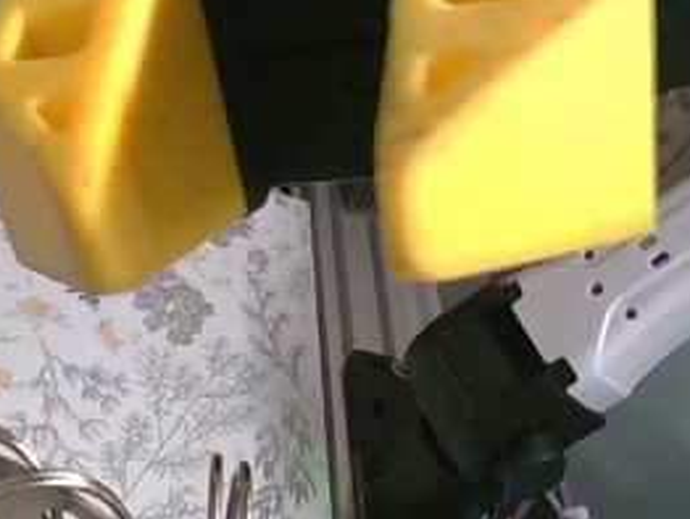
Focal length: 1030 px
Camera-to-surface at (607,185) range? 10.9 centimeters
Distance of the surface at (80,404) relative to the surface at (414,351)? 17.9 centimeters
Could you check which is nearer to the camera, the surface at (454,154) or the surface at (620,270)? the surface at (454,154)
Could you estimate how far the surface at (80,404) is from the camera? 53.9 centimeters
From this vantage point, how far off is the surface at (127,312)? 59.8 centimeters
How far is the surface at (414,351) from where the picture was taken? 52.3 centimeters
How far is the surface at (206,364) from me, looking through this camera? 59.9 centimeters
